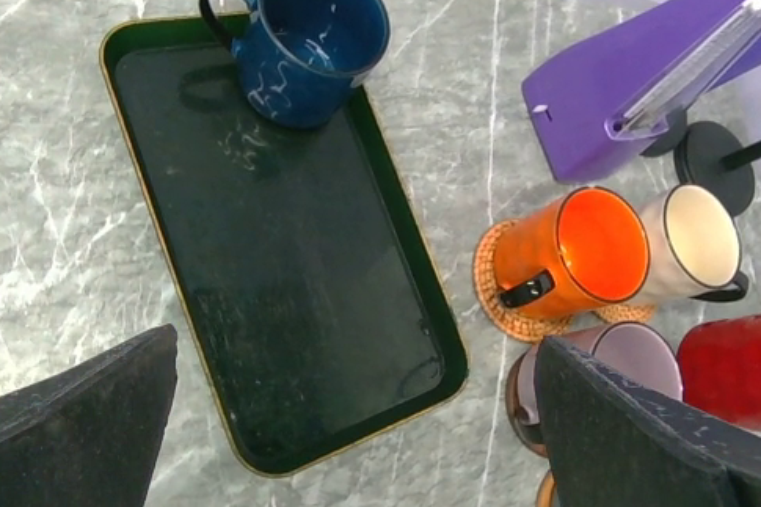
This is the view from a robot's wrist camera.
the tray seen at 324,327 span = 29 cm
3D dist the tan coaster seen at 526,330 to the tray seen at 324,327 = 17 cm
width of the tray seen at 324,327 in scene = 18 cm
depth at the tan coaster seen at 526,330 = 50 cm
